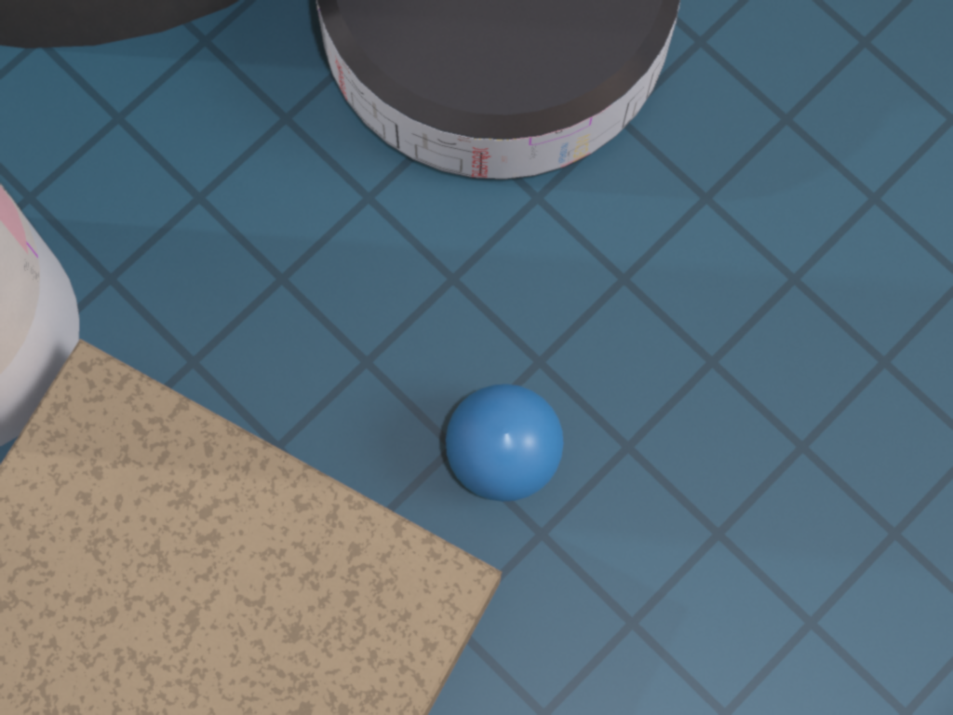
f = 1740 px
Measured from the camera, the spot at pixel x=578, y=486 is 40.2 cm away.
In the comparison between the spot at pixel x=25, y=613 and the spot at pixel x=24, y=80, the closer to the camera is the spot at pixel x=25, y=613.
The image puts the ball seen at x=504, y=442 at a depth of 37.7 cm.
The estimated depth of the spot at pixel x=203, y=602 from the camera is 37.0 cm.
